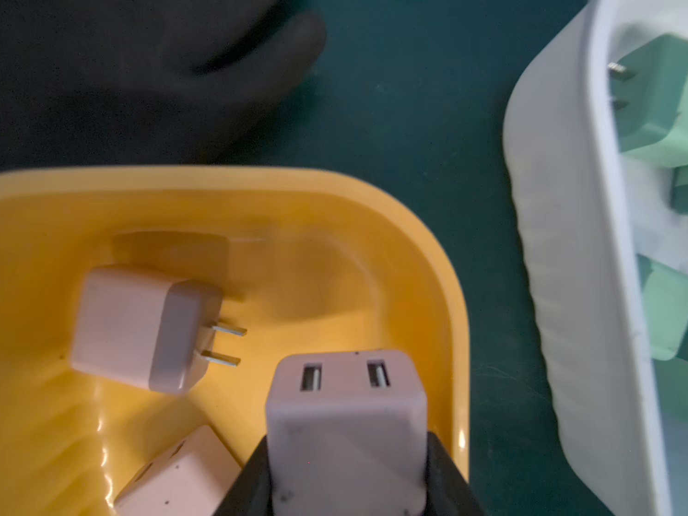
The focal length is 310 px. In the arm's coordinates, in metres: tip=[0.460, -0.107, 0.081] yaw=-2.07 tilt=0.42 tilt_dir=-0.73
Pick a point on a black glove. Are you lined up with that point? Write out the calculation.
Black glove: at (103, 59)
Where the gripper would land: (349, 433)
Offset right in the image ≈ -0.082 m
Offset up in the image ≈ 0.116 m
Image right, in the arm's axes = (cos(yaw), sin(yaw)) = (cos(-2.07), sin(-2.07)) = (-0.479, -0.878)
Image up, in the arm's axes = (-sin(yaw), cos(yaw)) = (0.878, -0.479)
Move = offset right × image right + offset up × image up = -0.082 × (-0.479, -0.878) + 0.116 × (0.878, -0.479) = (0.141, 0.016) m
New position = tip + move = (0.460, -0.107) + (0.141, 0.016) = (0.601, -0.091) m
Length of the move = √(0.141² + 0.016²) = 0.142 m
Lined up (within 0.02 m)? 0.142 ≥ 0.02, so no
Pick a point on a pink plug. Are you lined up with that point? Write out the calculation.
Pink plug: at (344, 423)
Where the gripper would land: (349, 433)
Offset right in the image ≈ -0.003 m
Offset up in the image ≈ 0.016 m
Image right, in the arm's axes = (cos(yaw), sin(yaw)) = (cos(-2.07), sin(-2.07)) = (-0.479, -0.878)
Image up, in the arm's axes = (-sin(yaw), cos(yaw)) = (0.878, -0.479)
Move = offset right × image right + offset up × image up = -0.003 × (-0.479, -0.878) + 0.016 × (0.878, -0.479) = (0.015, -0.005) m
New position = tip + move = (0.460, -0.107) + (0.015, -0.005) = (0.475, -0.112) m
Length of the move = √(0.015² + (-0.005)²) = 0.016 m
Lined up (within 0.02 m)? 0.016 < 0.02, so yes
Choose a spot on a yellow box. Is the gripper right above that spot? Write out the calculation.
Yellow box: at (198, 178)
Where the gripper would land: (349, 433)
Offset right in the image ≈ -0.041 m
Offset up in the image ≈ 0.072 m
Image right, in the arm's axes = (cos(yaw), sin(yaw)) = (cos(-2.07), sin(-2.07)) = (-0.479, -0.878)
Image up, in the arm's axes = (-sin(yaw), cos(yaw)) = (0.878, -0.479)
Move = offset right × image right + offset up × image up = -0.041 × (-0.479, -0.878) + 0.072 × (0.878, -0.479) = (0.083, 0.002) m
New position = tip + move = (0.460, -0.107) + (0.083, 0.002) = (0.543, -0.105) m
Length of the move = √(0.083² + 0.002²) = 0.083 m
Lined up (within 0.02 m)? 0.083 ≥ 0.02, so no
